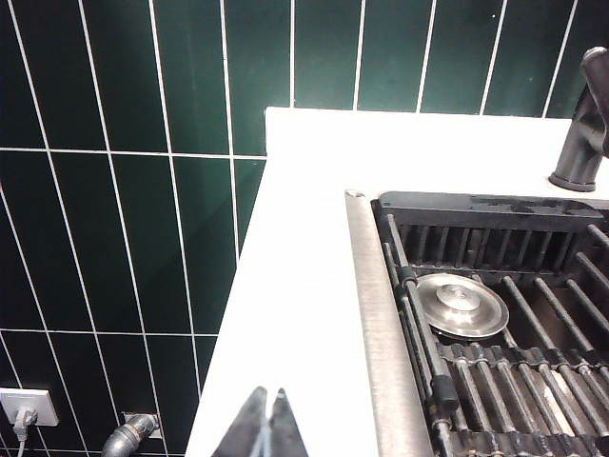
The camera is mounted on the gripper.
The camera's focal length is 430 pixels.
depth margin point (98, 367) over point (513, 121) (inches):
7.8
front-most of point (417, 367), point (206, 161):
point (417, 367)
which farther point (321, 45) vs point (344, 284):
point (321, 45)
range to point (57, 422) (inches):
31.0
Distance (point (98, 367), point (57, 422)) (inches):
6.7
